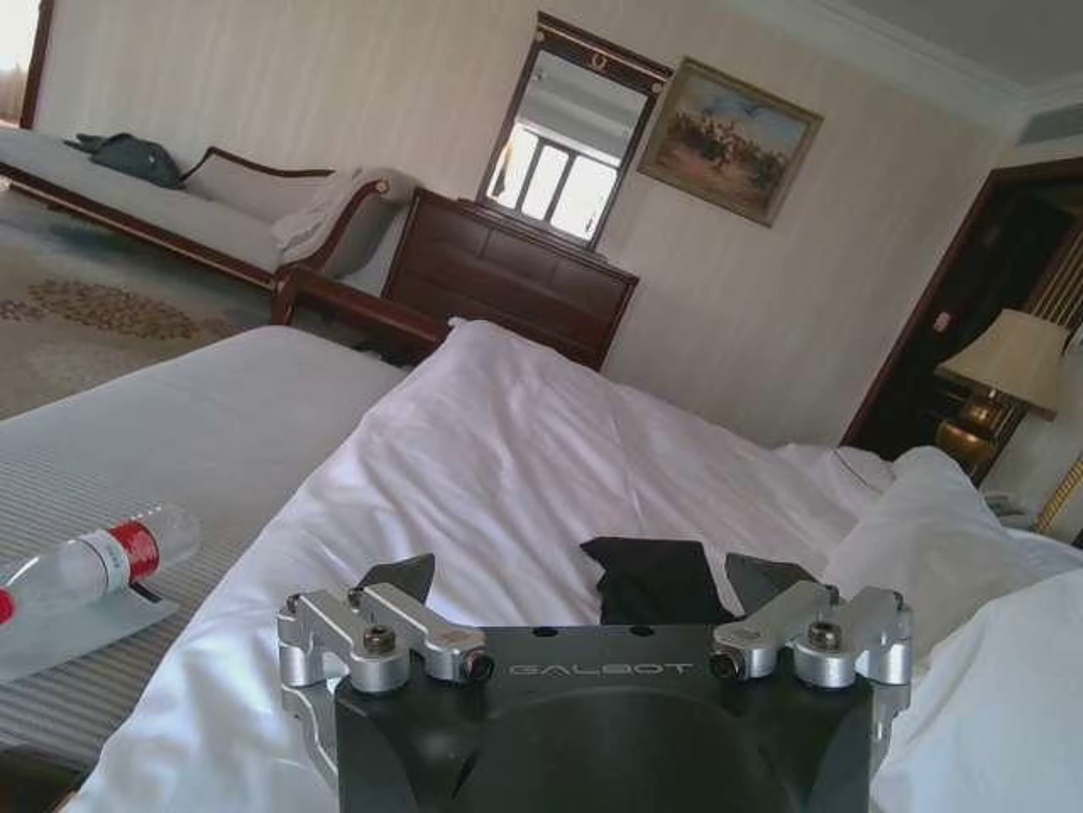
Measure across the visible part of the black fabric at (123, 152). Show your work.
Actual size ≈ 53.6 cm
Endpoints: (76, 136), (178, 172)
Size in the image = √((178 − 76)² + (172 − 136)²) = 108 px
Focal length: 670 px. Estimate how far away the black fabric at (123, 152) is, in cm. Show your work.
Depth = focal length × actual size / size in the image = 670 × 53.6 / 108 = 332.5 cm
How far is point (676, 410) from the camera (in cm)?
176.4
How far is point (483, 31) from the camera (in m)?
3.367
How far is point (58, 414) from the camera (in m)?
0.944
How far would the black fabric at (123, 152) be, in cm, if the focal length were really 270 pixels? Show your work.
Depth = focal length × actual size / size in the image = 270 × 53.6 / 108 = 134.0 cm
